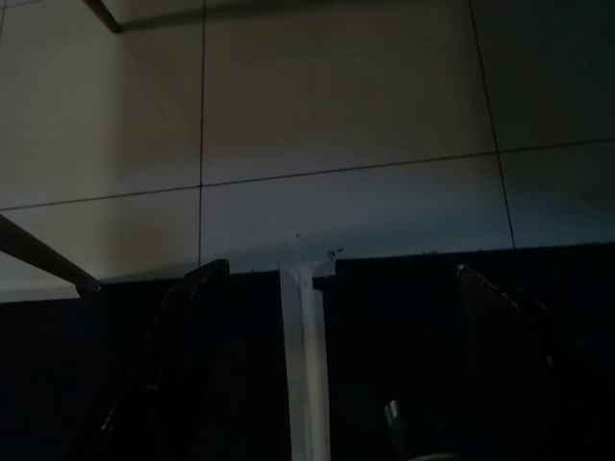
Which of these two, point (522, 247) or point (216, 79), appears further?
point (216, 79)

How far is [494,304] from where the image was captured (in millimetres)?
91

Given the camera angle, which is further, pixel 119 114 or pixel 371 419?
pixel 119 114

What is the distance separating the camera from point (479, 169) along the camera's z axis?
64.0 centimetres

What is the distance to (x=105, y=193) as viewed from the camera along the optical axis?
2.381 feet

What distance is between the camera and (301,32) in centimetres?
78.1

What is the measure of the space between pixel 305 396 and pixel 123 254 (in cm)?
38.8

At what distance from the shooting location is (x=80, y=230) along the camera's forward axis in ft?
2.31

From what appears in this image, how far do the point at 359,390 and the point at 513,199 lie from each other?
38.0cm

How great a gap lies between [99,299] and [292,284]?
0.33 metres

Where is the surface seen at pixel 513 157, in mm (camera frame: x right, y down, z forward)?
(332, -118, 640)

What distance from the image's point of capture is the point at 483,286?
9.6 centimetres

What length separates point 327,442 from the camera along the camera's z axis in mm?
558

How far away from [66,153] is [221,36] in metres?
0.39

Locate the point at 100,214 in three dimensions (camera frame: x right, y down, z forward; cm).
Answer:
(-38.2, -2.7, 71.1)

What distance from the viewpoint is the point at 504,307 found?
0.09 metres

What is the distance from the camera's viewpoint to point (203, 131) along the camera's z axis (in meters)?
0.74

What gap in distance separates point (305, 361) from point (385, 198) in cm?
28.7

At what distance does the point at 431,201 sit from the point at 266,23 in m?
0.49

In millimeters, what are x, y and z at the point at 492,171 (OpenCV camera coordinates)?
(295, -94, 636)
